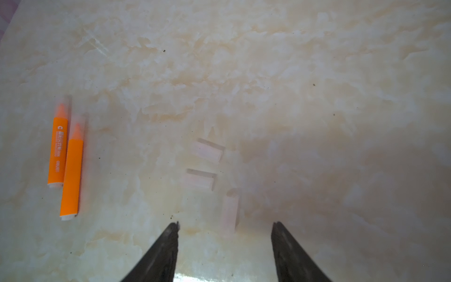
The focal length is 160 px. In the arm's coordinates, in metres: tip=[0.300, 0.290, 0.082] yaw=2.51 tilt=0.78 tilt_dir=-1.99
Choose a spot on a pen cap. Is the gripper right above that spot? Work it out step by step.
Pen cap: at (229, 209)
Going straight down, the gripper lands at: (239, 215)
Error right in the picture ≈ -0.011 m
Error up in the picture ≈ 0.005 m
Picture right, in the arm's axes = (cos(yaw), sin(yaw)) = (cos(2.51), sin(2.51)) = (-0.807, 0.590)
Picture up, in the arm's axes = (-sin(yaw), cos(yaw)) = (-0.590, -0.807)
Move = error right × picture right + error up × picture up = -0.011 × (-0.807, 0.590) + 0.005 × (-0.590, -0.807) = (0.006, -0.011) m
Goal = tip + move = (0.300, 0.290) + (0.006, -0.011) = (0.306, 0.279) m
Distance to move = √(0.006² + (-0.011)²) = 0.013 m
Lined up (within 0.02 m)? 0.013 < 0.02, so yes
